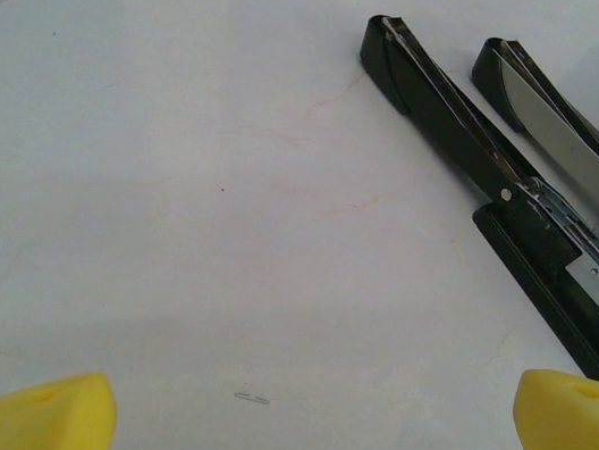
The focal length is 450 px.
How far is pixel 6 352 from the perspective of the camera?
0.151 metres

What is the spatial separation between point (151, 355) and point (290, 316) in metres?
0.054

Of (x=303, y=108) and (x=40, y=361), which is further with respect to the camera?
(x=303, y=108)

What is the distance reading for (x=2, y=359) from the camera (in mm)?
150

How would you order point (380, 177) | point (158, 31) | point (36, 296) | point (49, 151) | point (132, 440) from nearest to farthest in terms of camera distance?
point (132, 440)
point (36, 296)
point (49, 151)
point (380, 177)
point (158, 31)

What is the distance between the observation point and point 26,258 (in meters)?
0.171

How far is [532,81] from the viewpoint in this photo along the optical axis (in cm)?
26.9

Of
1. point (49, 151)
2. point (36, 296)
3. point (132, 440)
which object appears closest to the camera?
point (132, 440)

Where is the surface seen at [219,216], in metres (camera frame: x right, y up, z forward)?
(-0.035, 0.004, 0.199)

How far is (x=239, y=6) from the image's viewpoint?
0.299 meters

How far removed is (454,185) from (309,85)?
0.102m

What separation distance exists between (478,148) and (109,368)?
194mm

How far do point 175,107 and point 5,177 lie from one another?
0.085 metres

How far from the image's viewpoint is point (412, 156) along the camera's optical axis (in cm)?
24.7

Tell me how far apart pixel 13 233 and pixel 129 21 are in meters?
0.154

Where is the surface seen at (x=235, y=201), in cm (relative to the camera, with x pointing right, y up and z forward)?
(-2.9, 1.1, 20.5)

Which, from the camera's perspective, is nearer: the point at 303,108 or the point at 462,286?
the point at 462,286

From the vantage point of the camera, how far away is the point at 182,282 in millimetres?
178

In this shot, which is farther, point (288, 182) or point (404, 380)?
point (288, 182)

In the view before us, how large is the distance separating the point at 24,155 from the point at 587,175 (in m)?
0.285

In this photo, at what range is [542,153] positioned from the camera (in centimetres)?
27.2

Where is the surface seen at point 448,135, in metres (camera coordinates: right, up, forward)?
(0.082, 0.049, 0.242)

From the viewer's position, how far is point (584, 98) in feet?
1.057
